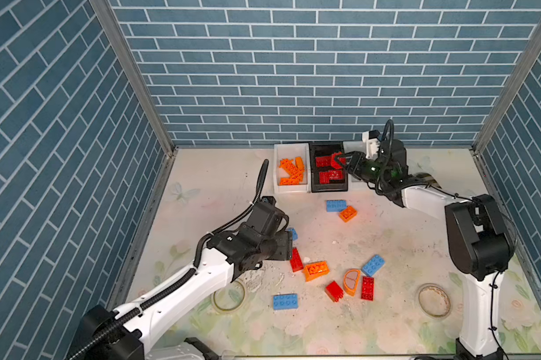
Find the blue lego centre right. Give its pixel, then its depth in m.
(376, 264), 0.925 m
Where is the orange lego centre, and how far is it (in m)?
(312, 271), 0.895 m
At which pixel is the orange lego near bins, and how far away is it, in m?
(348, 213), 1.033 m
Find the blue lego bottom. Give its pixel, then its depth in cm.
(289, 301), 85.3 cm
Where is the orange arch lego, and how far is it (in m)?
(351, 276), 0.883 m
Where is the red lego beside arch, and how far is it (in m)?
(367, 291), 0.870 m
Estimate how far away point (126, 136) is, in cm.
99.0
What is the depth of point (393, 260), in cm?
94.8
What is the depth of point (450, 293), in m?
0.878
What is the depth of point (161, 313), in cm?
45.1
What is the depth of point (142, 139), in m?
1.091
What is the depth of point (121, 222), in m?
0.970
